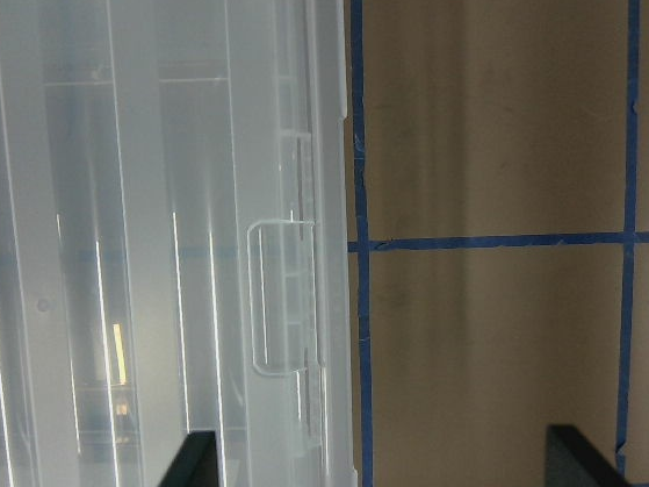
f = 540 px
Has the point at (604, 428) got more than 30 cm of space between it and the camera?
Answer:
Yep
Along the viewing direction, how far away is the point at (574, 30) in centimetres? A rough figure will do. Just the number.
Answer:
45
How far from the point at (353, 44) is the point at (613, 435) in centimetres? A rough figure will do. Just the number.
Answer:
42
So how far away from us is the point at (555, 376) in this picture in centimetres? A rough figure will do. Just the number.
Answer:
48
How far is it from the point at (604, 428) over to the point at (555, 376) in centimetres? A rough figure will do. Just the number.
Answer:
7
How far is the point at (519, 169) from where the picture was taken in centimetres? A rough figure will do. Just the number.
Answer:
46
